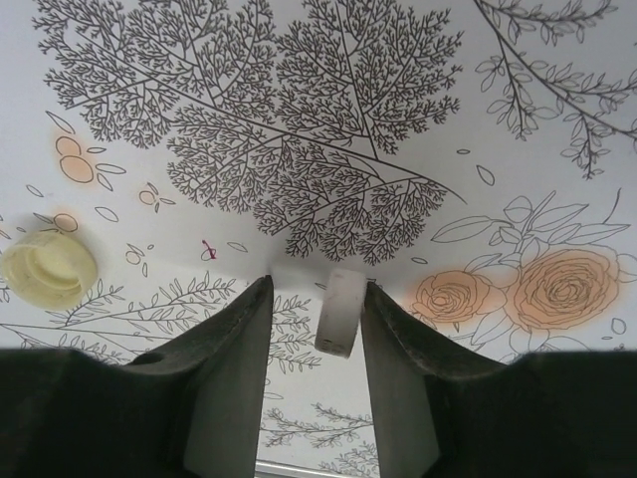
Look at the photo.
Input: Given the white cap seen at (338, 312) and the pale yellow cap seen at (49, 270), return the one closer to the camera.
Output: the white cap
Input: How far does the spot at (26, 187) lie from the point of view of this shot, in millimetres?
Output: ~137 millimetres
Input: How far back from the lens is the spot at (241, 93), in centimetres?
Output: ~11.5 centimetres
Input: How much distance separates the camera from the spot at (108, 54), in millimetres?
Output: ~112 millimetres
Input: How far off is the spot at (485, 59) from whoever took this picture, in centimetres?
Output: ~10.6 centimetres
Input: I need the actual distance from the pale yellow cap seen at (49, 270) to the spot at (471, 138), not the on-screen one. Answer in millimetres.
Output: ~164 millimetres
